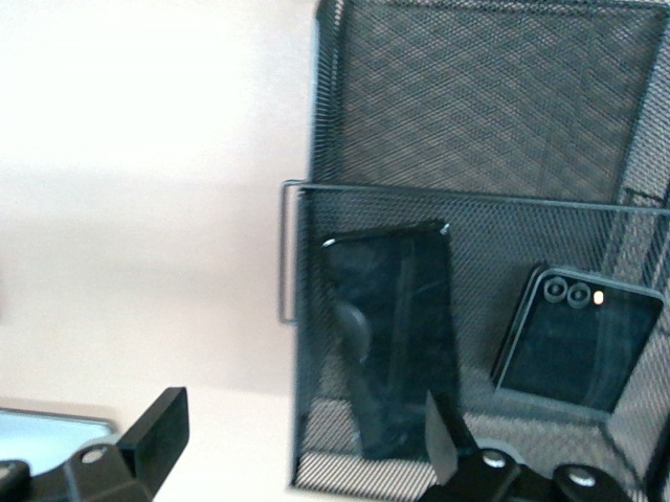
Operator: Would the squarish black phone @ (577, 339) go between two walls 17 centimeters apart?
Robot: Yes
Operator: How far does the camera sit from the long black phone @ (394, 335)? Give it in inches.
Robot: It's roughly 9.6 inches from the lens.
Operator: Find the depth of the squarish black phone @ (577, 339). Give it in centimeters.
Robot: The depth is 22.9 centimeters.
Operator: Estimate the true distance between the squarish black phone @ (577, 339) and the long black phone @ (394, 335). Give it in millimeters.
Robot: I get 104 millimeters.
